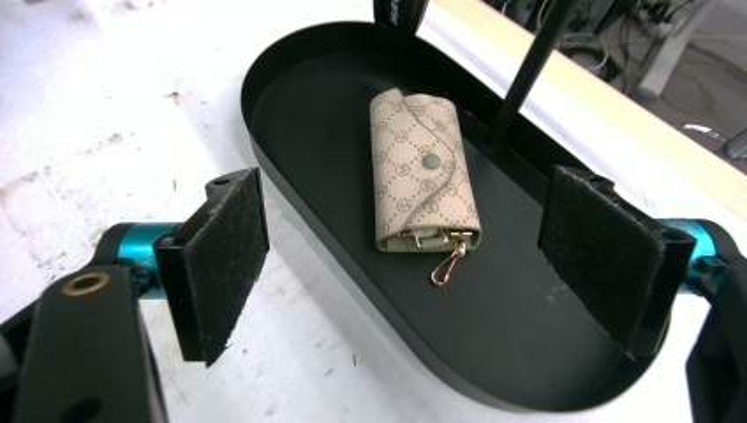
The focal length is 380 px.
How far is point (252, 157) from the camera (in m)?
0.26
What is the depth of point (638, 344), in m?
0.08
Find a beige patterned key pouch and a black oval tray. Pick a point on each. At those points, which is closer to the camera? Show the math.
Beige patterned key pouch: pixel (423, 171), depth ≈ 22.1 cm
Black oval tray: pixel (309, 90), depth ≈ 29.1 cm
Compare the depths: 22.1 < 29.1
Answer: beige patterned key pouch
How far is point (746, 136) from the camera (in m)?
0.87
